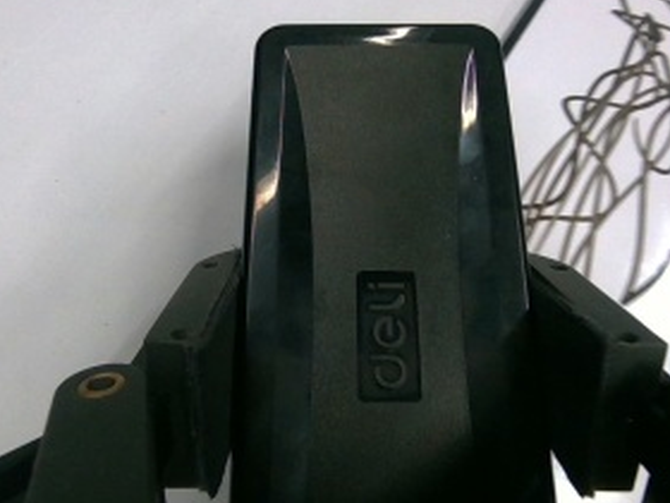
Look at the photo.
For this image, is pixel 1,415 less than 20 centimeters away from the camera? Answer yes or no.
Yes.
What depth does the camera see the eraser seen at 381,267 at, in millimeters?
Around 81 millimeters.
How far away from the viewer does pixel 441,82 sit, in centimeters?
Around 9 centimeters.
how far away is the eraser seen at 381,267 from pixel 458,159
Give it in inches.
Around 1 inch.
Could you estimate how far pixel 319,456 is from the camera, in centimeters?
Around 7 centimeters.
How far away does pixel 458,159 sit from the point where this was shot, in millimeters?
Around 87 millimeters.
